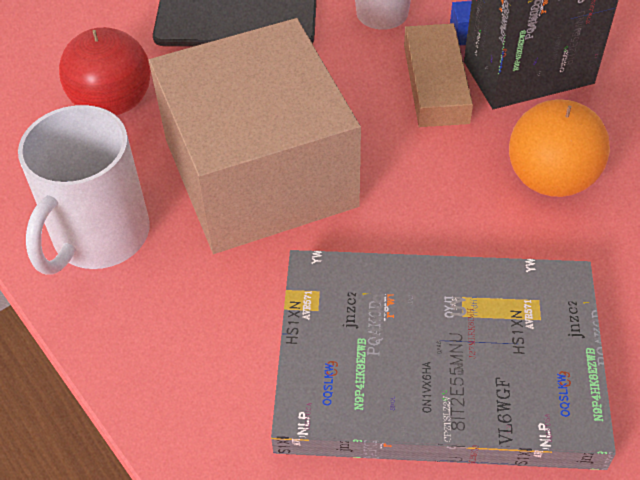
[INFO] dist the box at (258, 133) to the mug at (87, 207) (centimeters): 12.9
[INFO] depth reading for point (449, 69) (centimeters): 81.1
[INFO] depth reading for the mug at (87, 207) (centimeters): 66.7
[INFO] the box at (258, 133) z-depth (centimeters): 67.8
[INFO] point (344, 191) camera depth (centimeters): 73.1
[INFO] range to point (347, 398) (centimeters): 62.6
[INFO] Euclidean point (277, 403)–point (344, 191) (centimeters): 18.4
